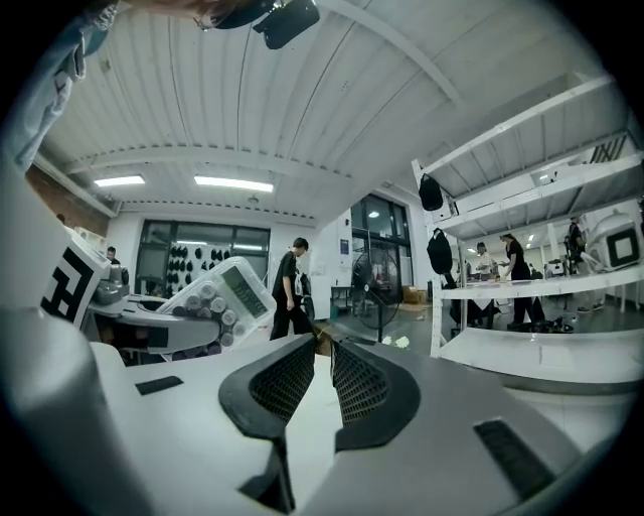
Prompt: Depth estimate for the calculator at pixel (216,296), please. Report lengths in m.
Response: 0.14

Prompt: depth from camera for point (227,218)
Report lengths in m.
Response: 3.21

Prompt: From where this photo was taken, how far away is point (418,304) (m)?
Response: 4.62

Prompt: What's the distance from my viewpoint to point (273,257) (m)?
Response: 3.48

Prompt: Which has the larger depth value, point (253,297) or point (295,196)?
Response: point (295,196)

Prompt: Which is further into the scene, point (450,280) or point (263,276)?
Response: point (263,276)

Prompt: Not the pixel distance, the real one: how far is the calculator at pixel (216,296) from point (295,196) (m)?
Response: 3.13

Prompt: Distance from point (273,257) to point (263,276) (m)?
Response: 0.58

